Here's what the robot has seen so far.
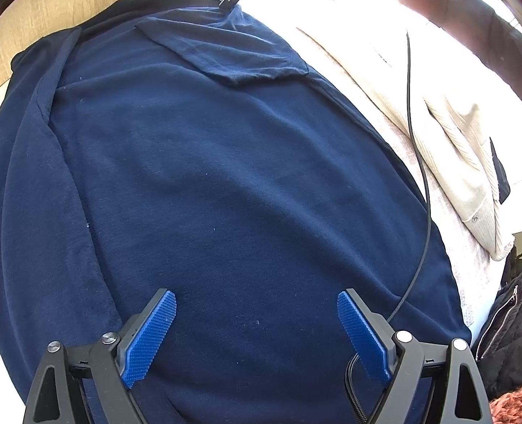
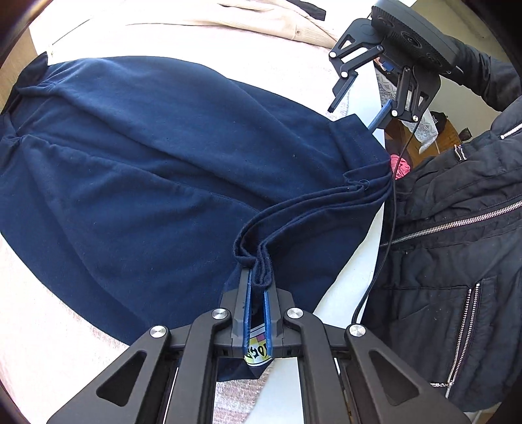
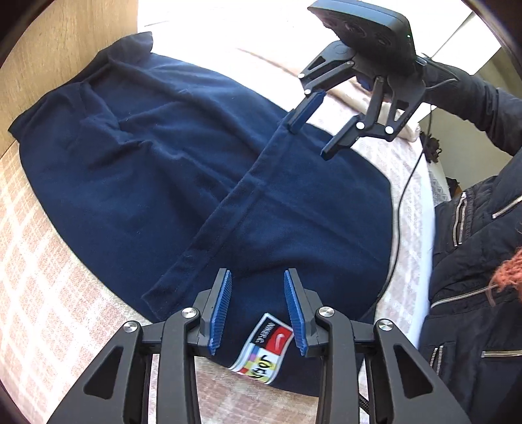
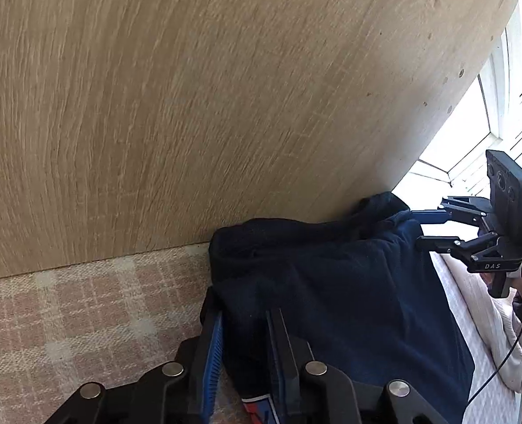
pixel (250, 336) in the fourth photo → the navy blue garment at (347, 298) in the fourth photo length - 81 millimeters
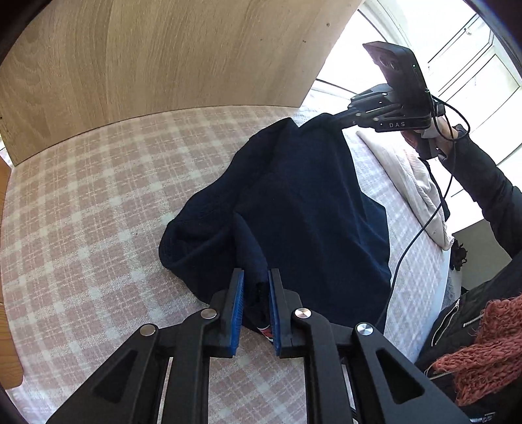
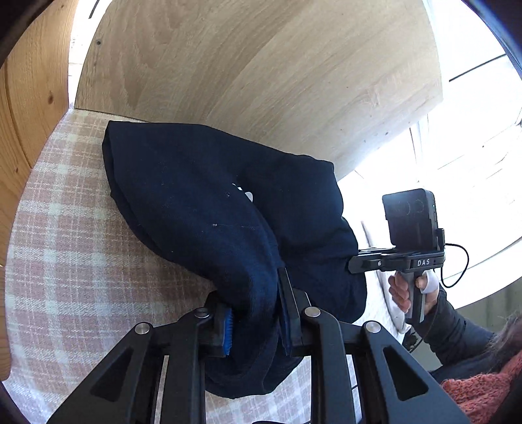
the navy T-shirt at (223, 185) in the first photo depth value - 134 millimeters
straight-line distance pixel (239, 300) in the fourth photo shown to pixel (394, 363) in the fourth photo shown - 136 millimeters
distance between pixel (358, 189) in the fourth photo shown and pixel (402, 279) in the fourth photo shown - 88 millimeters
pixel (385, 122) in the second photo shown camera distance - 212 millimeters
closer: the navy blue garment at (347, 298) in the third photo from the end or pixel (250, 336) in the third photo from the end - Pixel (250, 336) in the third photo from the end
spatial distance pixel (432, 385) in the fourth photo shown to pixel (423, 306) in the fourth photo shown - 75 millimeters
